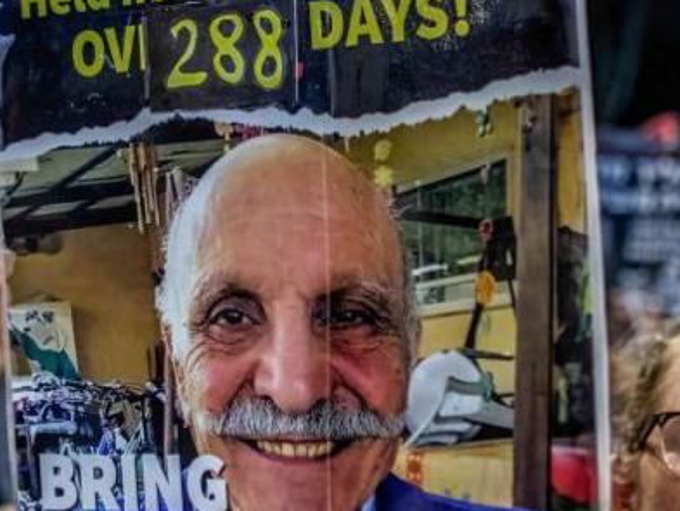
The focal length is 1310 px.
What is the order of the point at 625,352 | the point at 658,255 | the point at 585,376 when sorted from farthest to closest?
the point at 658,255 > the point at 625,352 > the point at 585,376

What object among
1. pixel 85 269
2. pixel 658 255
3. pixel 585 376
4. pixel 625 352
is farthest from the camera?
pixel 658 255

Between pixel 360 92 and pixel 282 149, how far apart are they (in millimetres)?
121

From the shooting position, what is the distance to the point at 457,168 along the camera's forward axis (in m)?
1.57

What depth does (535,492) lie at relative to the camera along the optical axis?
1.55 metres

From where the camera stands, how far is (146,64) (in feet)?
5.65

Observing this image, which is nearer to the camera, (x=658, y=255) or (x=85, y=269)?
(x=85, y=269)

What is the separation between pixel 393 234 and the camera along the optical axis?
1.62 metres

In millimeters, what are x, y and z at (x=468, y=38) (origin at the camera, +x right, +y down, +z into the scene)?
(152, -256, 1570)

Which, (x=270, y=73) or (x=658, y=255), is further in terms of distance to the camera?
(x=658, y=255)

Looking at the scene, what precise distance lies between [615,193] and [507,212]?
18.2ft

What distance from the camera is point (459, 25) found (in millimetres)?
1577

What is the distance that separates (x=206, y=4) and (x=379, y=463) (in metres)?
0.63

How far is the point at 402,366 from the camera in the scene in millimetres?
1636

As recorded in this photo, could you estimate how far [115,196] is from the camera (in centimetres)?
172

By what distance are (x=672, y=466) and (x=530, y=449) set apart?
280 mm

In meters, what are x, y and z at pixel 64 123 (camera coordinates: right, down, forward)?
(-0.37, -0.18, 1.75)

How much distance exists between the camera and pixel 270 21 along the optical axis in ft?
5.52

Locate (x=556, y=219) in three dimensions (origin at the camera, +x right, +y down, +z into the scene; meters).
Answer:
(0.25, -0.04, 1.51)

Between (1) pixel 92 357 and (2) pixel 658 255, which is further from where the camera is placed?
(2) pixel 658 255

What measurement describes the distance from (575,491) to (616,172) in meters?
5.56

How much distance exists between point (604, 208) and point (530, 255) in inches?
221

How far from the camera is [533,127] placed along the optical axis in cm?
153
